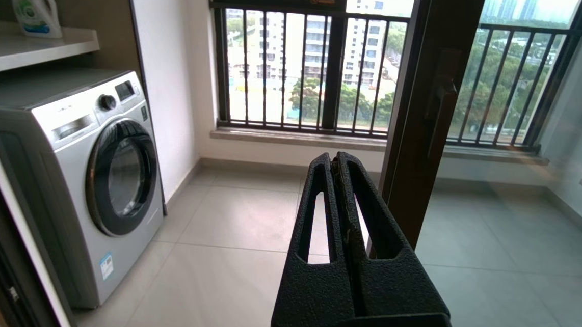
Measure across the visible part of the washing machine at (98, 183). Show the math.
Actual size ≈ 87.7 cm
Endpoints: (48, 69), (133, 263)
Apparent size = √((133 − 48)² + (263 − 69)²) = 212 px
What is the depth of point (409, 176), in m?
0.625
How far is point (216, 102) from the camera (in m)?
2.241
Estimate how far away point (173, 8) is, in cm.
179.4
